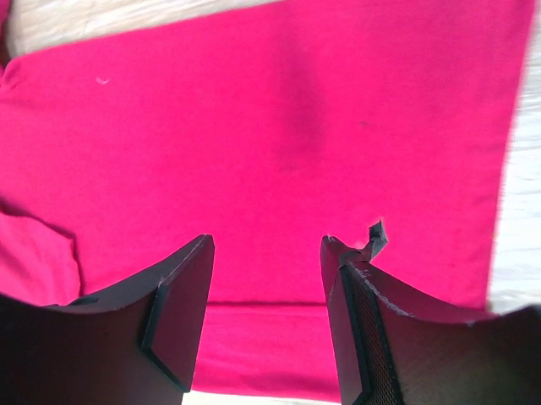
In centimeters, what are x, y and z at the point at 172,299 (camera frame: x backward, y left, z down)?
(-8.9, 2.7, 2.6)

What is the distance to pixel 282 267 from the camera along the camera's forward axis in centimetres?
28.2

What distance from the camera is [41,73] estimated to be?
11.16 inches

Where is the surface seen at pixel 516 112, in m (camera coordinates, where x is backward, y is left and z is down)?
(-0.209, -0.156, -0.057)

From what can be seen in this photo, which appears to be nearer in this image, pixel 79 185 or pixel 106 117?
pixel 106 117

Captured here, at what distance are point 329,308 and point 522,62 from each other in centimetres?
19.5

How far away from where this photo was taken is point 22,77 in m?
0.289

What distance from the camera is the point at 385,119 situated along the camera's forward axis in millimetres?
229

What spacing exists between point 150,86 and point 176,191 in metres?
0.088

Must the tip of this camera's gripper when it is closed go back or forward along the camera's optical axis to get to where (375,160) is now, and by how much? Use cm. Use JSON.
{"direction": "forward", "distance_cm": 8.9}

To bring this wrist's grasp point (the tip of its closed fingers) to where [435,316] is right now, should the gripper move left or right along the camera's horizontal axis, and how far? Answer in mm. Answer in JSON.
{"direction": "right", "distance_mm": 33}

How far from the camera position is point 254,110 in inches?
9.80

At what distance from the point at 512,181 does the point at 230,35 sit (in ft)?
0.723

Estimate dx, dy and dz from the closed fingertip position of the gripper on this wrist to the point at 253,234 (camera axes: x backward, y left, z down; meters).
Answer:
(-0.130, 0.013, 0.009)

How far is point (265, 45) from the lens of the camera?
0.233 m

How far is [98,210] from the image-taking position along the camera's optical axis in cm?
31.1

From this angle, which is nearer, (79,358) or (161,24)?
(79,358)

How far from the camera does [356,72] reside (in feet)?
0.736

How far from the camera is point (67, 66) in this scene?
0.275 metres

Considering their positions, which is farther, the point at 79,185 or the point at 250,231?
the point at 79,185

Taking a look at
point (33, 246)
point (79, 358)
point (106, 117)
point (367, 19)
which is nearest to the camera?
point (79, 358)

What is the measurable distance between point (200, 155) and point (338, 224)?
123mm

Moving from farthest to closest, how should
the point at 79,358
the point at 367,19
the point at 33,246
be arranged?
the point at 33,246
the point at 367,19
the point at 79,358

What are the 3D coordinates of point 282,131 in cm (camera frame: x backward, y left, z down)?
(-24.8, -0.8, -5.3)

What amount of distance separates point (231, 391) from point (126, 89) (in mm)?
304

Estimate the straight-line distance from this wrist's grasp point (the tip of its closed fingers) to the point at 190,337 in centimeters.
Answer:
5.4

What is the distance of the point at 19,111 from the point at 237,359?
310mm
